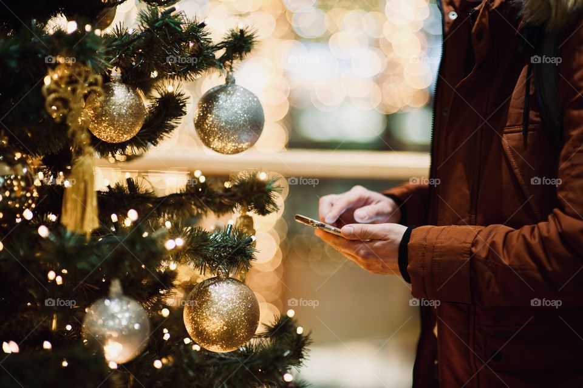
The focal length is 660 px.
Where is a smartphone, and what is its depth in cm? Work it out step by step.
Location: (317, 224)
Edge pixels: (296, 217), (341, 233)
Apparent size = √((341 - 296)² + (233 - 217)²) = 48 px
Real size ≈ 7.5 cm
Depth = focal length × real size / apparent size = 660 × 7.5 / 48 = 103.1 cm
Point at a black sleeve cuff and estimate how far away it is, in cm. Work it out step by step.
Location: (405, 254)
Edge pixels: (405, 280), (407, 228)
Apparent size = √((407 - 405)² + (280 - 228)²) = 52 px
Real size ≈ 7.6 cm
Depth = focal length × real size / apparent size = 660 × 7.6 / 52 = 96.5 cm
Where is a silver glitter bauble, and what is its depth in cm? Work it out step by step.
Location: (117, 326)
Edge pixels: (112, 281), (128, 360)
Apparent size = √((128 - 112)² + (360 - 281)²) = 81 px
Real size ≈ 10.5 cm
Depth = focal length × real size / apparent size = 660 × 10.5 / 81 = 85.6 cm
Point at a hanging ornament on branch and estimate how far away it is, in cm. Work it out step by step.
Location: (71, 108)
Edge pixels: (69, 64), (87, 235)
Apparent size = √((87 - 69)² + (235 - 64)²) = 172 px
Real size ≈ 21.4 cm
Depth = focal length × real size / apparent size = 660 × 21.4 / 172 = 82.1 cm
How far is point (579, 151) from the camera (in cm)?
83.8
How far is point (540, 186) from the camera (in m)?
0.91
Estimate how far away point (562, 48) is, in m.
0.87
